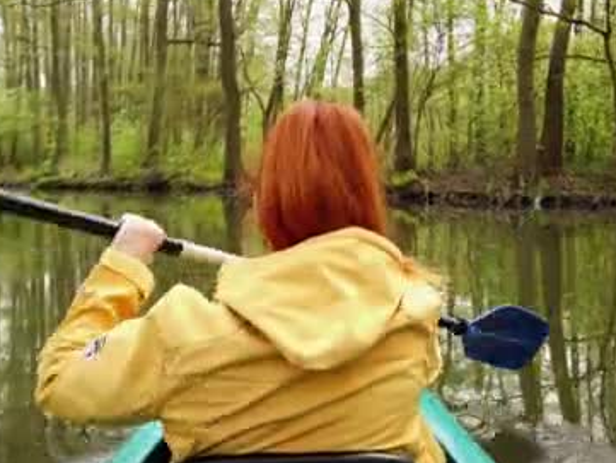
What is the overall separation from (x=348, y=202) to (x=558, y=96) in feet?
53.1

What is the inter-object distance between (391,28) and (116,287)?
61.9ft

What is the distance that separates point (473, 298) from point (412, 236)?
445cm

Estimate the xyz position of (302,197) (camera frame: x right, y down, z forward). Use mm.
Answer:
(-8, -52, 1504)

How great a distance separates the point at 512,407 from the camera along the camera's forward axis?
4.60 m

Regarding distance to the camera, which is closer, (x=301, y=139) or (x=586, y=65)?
(x=301, y=139)

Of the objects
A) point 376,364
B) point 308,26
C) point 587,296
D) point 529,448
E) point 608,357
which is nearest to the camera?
point 376,364

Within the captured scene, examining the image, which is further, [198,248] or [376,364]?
[198,248]

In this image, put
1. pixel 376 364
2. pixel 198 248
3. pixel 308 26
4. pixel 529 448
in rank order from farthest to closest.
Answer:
pixel 308 26 > pixel 529 448 > pixel 198 248 > pixel 376 364

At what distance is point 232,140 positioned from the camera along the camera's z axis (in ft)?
69.5

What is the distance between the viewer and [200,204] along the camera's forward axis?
1870 cm

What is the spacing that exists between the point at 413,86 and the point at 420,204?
5.44 metres

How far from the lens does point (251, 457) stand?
1.46 m

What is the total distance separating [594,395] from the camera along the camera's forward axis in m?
4.73

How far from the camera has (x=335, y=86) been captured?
2816 centimetres

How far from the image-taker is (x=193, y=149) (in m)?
26.3

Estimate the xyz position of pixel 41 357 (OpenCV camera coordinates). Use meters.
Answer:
(-0.44, 0.21, 1.63)

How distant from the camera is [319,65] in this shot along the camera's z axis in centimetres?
2646

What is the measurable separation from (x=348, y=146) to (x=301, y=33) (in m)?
25.8

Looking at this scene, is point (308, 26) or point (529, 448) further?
point (308, 26)

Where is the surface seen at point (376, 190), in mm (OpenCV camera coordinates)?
(108, -65, 1558)

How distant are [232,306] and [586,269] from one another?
7.84 m

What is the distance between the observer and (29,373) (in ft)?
16.9
